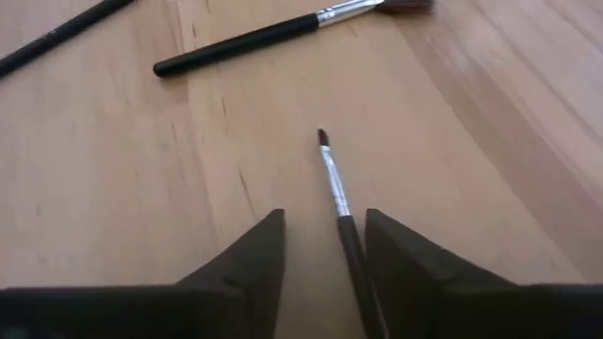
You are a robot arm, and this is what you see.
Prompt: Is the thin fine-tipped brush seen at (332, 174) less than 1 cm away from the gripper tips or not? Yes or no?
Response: No.

